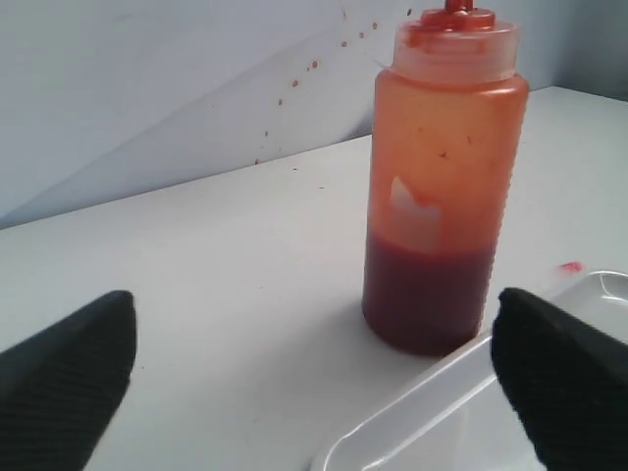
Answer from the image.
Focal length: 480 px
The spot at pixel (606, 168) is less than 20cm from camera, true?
No.
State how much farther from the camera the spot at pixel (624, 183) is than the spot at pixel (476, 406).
23.1cm.
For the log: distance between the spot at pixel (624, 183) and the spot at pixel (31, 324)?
50.9cm.
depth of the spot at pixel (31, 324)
28.7cm.
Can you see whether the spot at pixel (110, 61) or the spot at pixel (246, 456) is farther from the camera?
The spot at pixel (110, 61).
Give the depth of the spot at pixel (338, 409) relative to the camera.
23.8cm.
